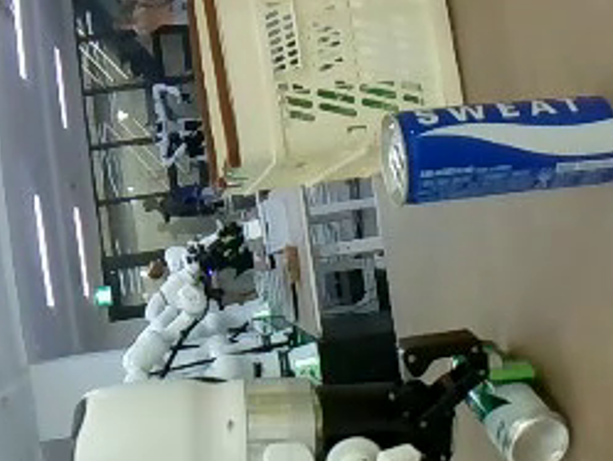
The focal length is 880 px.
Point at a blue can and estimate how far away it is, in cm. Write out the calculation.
Location: (478, 149)
Edge pixels: (496, 103), (506, 194)
Size in pixels = sqrt((506 - 496)^2 + (194 - 103)^2) = 92 px
Actual size ≈ 5.1 cm
Distance from the camera = focal length * actual size / size in pixels = 880 * 5.1 / 92 = 48.8 cm
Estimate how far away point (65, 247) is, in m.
5.775
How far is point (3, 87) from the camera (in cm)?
521.0
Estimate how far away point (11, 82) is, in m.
5.240
